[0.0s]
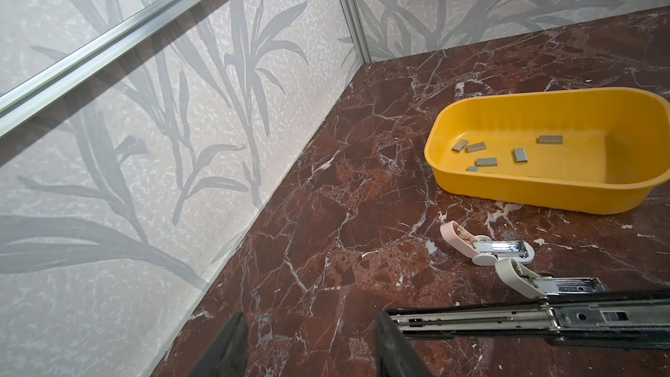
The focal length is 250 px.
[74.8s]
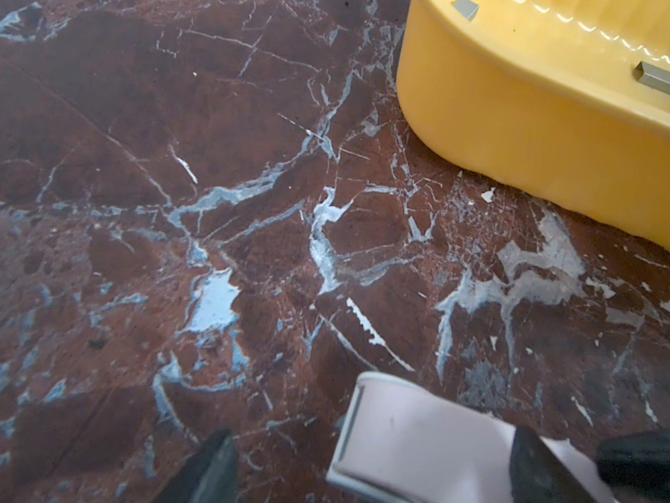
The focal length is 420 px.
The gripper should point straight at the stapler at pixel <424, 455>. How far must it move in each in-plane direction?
Right by 1.4 centimetres, then down by 0.9 centimetres

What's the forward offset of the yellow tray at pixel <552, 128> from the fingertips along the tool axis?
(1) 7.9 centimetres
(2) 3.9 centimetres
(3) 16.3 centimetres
1

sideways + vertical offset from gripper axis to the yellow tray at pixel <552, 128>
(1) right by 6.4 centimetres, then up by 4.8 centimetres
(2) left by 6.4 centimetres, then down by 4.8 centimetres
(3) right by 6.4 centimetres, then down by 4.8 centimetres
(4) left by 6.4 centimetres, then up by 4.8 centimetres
1

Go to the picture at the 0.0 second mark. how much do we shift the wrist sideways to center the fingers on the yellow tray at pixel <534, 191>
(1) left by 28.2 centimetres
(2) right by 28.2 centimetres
2

